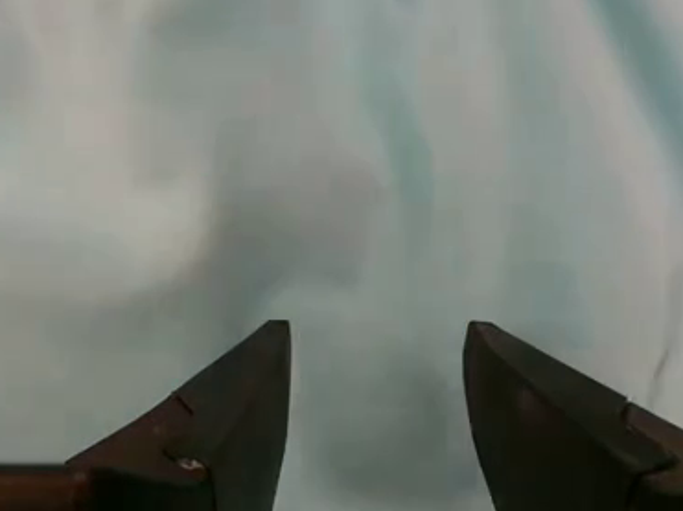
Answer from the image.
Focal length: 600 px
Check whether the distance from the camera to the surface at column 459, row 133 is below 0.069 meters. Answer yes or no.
No.
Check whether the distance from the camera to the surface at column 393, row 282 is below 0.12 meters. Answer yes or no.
No.
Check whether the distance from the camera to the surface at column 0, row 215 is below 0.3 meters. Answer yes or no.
Yes.
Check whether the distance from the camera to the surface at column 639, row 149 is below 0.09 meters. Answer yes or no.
No.
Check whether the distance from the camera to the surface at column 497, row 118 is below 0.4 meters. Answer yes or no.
Yes.
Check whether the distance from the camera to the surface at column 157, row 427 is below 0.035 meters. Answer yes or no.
No.
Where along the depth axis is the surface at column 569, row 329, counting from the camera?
0.156 meters.
